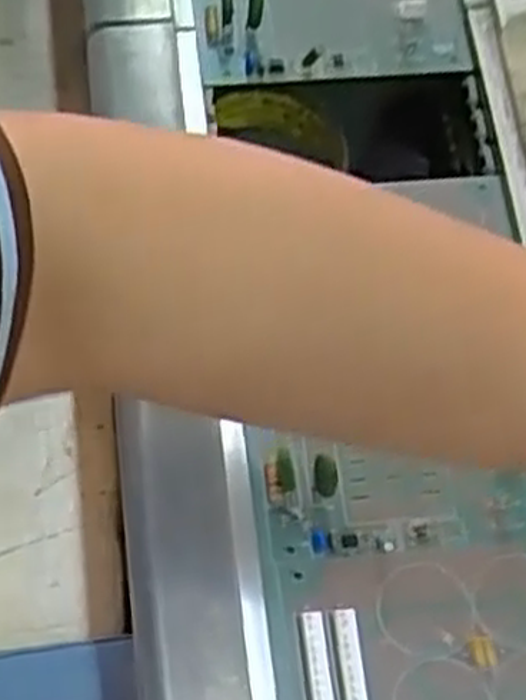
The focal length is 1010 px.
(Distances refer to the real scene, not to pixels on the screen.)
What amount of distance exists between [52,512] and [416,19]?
12.98 inches

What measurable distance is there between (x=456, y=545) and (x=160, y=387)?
157 millimetres

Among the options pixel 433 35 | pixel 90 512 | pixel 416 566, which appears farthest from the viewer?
pixel 90 512

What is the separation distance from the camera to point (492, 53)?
49.7cm

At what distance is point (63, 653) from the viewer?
0.52 metres

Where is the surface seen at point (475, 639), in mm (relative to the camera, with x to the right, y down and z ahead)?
(78, 107, 372)

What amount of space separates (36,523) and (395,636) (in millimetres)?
298

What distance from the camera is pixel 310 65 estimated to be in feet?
1.60

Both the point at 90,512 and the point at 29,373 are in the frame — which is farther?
the point at 90,512

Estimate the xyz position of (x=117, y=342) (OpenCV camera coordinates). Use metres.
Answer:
(-0.039, -0.002, 0.273)

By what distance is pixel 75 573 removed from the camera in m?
0.59

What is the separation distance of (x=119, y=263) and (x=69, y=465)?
1.245 feet

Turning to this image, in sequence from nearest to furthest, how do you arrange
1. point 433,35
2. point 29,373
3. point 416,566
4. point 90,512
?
point 29,373
point 416,566
point 433,35
point 90,512

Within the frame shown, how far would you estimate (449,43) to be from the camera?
502 mm

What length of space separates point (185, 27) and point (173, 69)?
0.02 meters

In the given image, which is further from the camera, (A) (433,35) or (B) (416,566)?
(A) (433,35)

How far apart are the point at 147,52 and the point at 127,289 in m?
0.24

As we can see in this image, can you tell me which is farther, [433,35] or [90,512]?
[90,512]

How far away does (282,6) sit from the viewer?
1.658 feet

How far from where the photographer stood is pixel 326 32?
0.50m

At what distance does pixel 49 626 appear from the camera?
57.5 cm

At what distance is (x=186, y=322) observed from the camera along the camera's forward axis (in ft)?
0.88

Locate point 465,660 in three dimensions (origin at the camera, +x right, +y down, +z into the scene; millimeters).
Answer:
(74, 114, 368)
